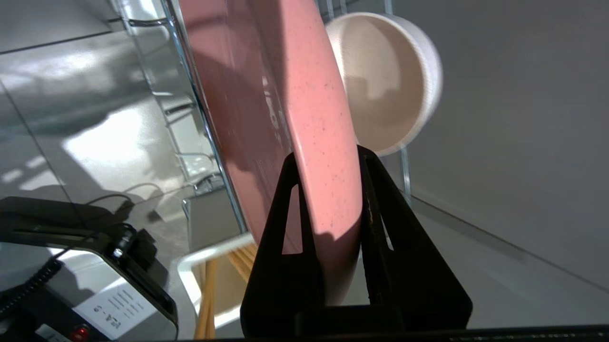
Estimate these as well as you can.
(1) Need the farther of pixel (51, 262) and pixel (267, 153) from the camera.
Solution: pixel (51, 262)
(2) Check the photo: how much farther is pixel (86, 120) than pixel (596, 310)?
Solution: 370mm
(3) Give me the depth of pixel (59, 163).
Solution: 687mm
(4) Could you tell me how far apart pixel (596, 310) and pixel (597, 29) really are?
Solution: 253mm
